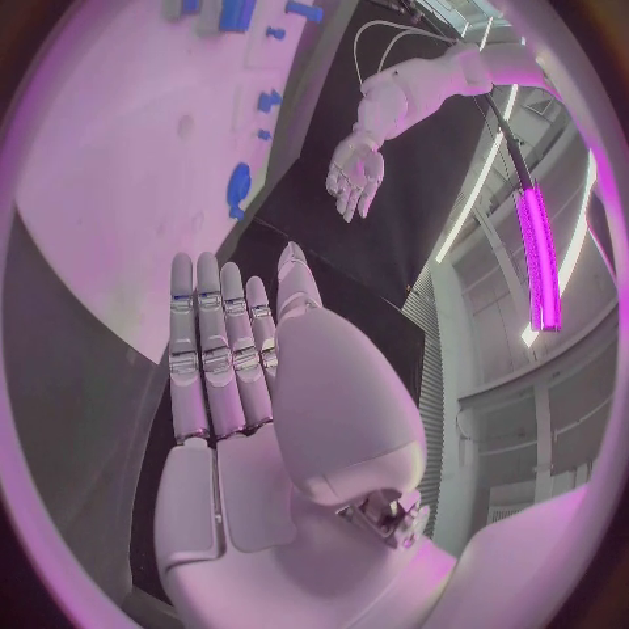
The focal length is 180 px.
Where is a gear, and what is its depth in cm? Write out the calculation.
Location: (240, 188)
Edges: (230, 218), (245, 164)
Span in pixels = √((245 - 230)² + (218 - 164)²) = 56 px
Actual span ≈ 7.9 cm
Depth = focal length · actual span / span in pixels = 180 · 7.9 / 56 = 25.4 cm
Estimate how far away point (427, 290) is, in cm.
151.2
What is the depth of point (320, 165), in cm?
71.2
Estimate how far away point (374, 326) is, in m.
0.978
